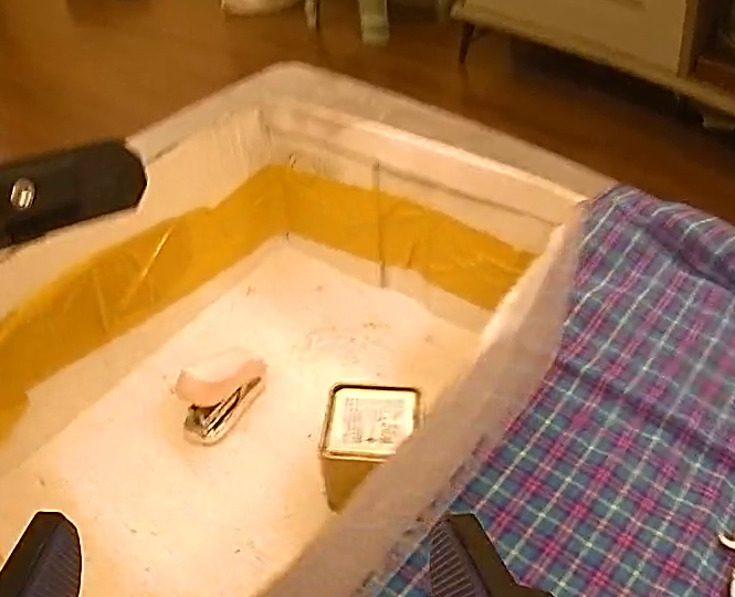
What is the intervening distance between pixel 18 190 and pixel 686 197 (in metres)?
1.461

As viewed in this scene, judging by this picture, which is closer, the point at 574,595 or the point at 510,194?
the point at 574,595

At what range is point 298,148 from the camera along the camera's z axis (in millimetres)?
431

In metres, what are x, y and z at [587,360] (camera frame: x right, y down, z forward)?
(0.139, 0.037, 0.413)

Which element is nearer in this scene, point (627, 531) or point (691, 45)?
point (627, 531)

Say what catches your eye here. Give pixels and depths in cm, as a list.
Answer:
- small flat tin (371, 422): 32.1 cm
- pink stapler (219, 395): 36.2 cm
- white foam box (476, 393): 27.3 cm

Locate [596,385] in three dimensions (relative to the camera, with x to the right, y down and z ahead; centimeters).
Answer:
(14.0, 5.0, 39.6)

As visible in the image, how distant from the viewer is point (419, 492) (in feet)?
0.872

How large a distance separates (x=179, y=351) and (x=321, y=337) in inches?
3.65

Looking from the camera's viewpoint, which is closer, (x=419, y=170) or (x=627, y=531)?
(x=627, y=531)

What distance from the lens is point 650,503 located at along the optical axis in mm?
336

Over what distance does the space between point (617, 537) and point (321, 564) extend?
185 mm

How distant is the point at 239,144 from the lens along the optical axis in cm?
42.6

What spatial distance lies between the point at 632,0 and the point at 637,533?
136.0 cm

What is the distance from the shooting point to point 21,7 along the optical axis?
112.18 inches

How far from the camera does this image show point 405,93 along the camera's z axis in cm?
172.7

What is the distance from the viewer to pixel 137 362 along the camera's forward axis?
0.421 m

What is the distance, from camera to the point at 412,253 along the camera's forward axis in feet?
1.400
